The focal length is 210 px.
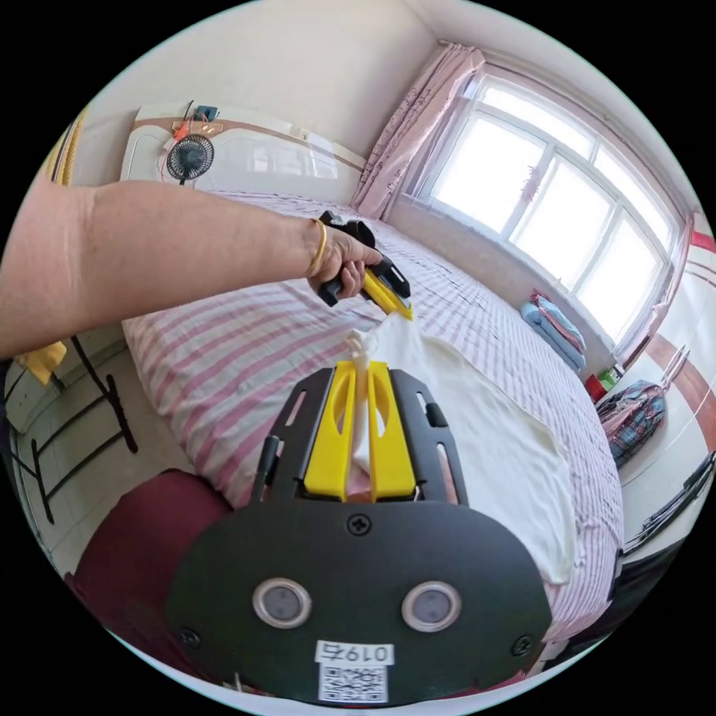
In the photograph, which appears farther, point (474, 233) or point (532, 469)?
point (474, 233)

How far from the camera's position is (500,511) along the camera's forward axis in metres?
0.23

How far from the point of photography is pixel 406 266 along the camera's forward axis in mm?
1083

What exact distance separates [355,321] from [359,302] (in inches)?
4.01

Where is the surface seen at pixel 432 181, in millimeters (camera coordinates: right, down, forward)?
(896, -2252, 1934)

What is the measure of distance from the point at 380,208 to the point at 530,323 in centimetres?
206.0

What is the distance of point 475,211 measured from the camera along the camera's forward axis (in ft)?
6.45

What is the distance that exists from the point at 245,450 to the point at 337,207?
2.34m

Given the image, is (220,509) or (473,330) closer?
(220,509)

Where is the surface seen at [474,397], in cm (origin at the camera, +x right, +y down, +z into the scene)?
(25.5, 7.7, 42.6)

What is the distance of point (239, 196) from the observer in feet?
3.28

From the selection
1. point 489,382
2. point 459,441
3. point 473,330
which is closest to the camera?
point 459,441

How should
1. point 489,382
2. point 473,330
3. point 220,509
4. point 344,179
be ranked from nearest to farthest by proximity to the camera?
point 220,509 < point 489,382 < point 473,330 < point 344,179

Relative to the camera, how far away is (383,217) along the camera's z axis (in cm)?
223.8

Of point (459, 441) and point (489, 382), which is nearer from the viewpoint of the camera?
point (459, 441)

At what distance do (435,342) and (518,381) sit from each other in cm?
41.5

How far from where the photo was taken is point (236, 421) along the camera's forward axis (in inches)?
9.11

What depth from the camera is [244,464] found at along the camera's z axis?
20.7cm

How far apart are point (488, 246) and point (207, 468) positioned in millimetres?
2664

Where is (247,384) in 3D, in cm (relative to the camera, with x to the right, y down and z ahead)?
(-16.1, 3.1, 26.9)

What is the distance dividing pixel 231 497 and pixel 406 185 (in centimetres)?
294.0

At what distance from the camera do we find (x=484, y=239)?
1.82 metres

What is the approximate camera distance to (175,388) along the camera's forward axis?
9.09 inches
